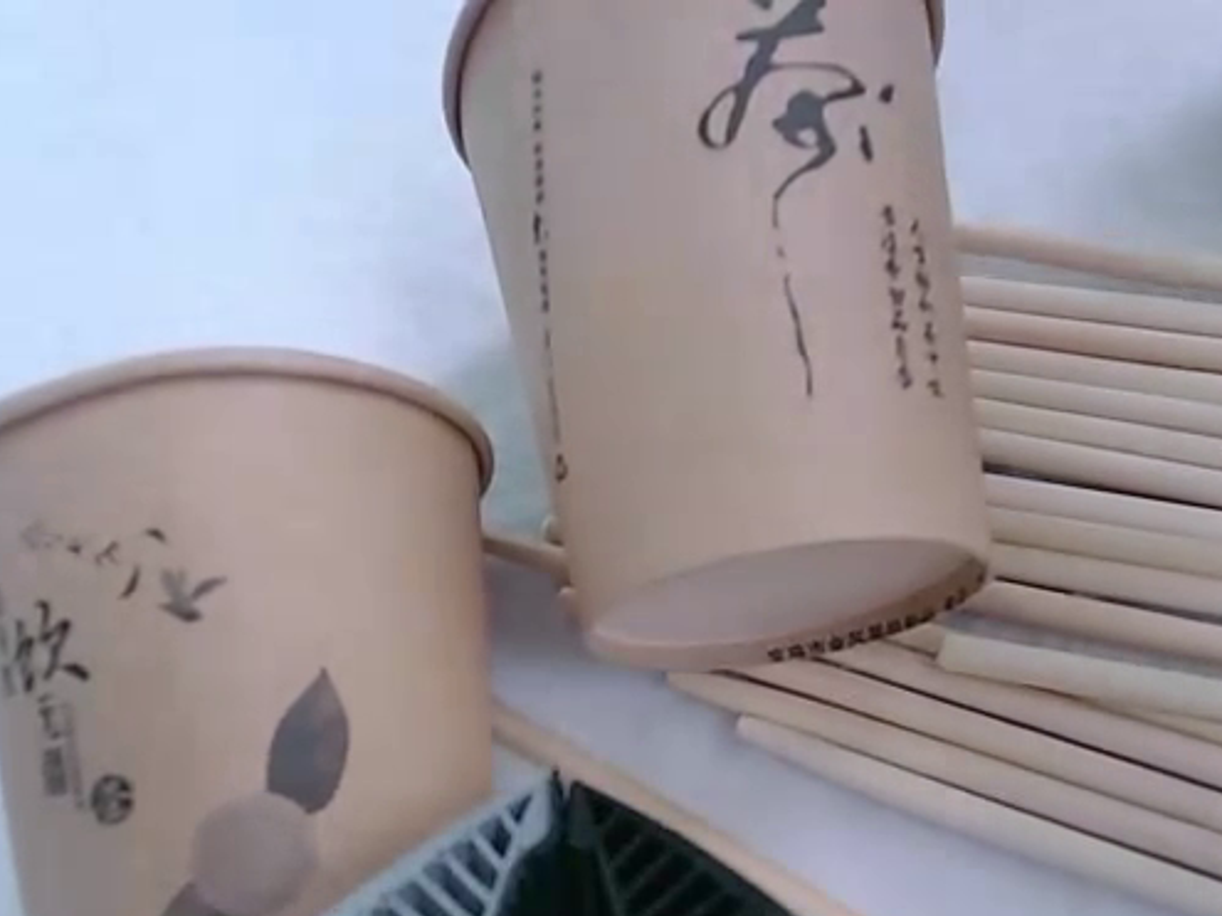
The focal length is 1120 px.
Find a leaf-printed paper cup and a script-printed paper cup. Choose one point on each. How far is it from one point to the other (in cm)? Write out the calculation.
Leaf-printed paper cup: pixel (213, 717), depth ≈ 12.7 cm
Script-printed paper cup: pixel (754, 322), depth ≈ 11.8 cm
Offset across the image ≈ 7.3 cm
Depth offset = 12.7 - 11.8 = 0.9 cm
Distance = sqrt(offset across the image^2 + depth offset^2) = sqrt(7.3^2 + 0.9^2) = 7.4 cm
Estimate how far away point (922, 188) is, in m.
0.13
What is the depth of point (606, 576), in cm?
12.6
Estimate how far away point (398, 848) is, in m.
0.13
